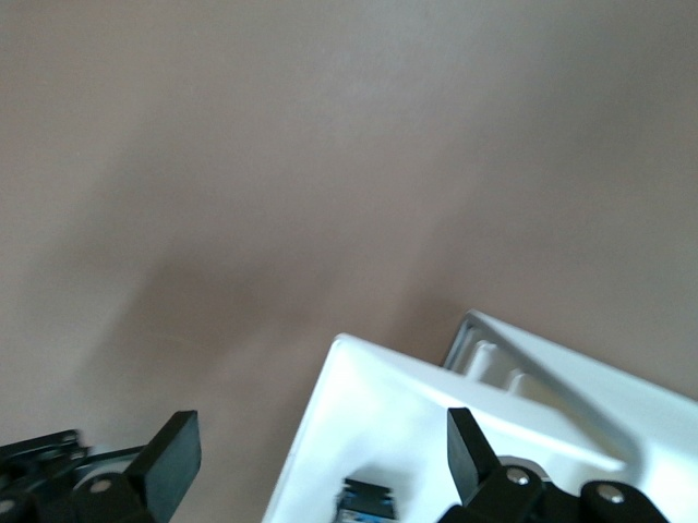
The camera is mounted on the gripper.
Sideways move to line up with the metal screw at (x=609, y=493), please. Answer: 68 mm to the right to line up with the metal screw at (x=609, y=493).
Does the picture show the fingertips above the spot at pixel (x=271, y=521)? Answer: Yes.
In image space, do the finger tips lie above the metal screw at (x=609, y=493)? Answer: Yes.
